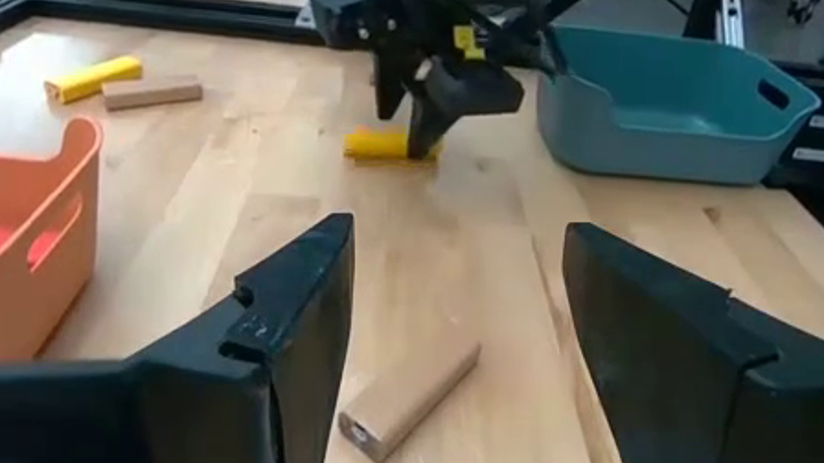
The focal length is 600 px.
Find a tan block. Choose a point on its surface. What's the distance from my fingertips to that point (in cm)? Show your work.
Where the fingertips would meet: pixel (474, 251), depth ≈ 11.0 cm
Tan block: pixel (412, 399), depth ≈ 26.2 cm
Ahead = object depth − fingertip depth = 26.2 − 11.0 = 15.2 cm
Right of the fingertips ≈ -1.3 cm
Down from the fingertips ≈ 9.2 cm
Straight-line distance = √(ahead² + right² + down²) = √(15.2² + (-1.3)² + 9.2²) = 17.8 cm
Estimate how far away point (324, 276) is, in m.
0.081
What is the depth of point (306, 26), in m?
0.643
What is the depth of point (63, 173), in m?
0.312
